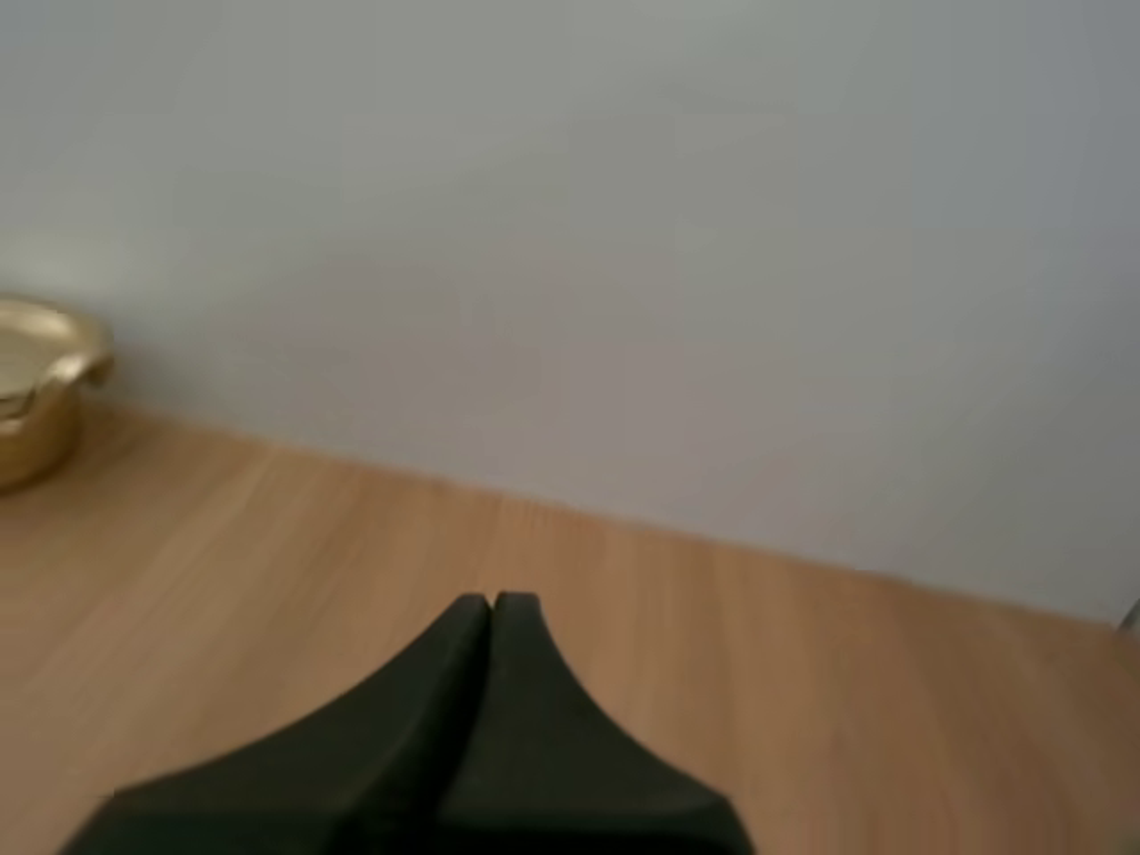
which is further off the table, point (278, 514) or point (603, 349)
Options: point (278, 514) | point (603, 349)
point (603, 349)
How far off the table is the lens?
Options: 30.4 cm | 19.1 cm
30.4 cm
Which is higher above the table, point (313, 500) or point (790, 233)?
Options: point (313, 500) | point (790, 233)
point (790, 233)
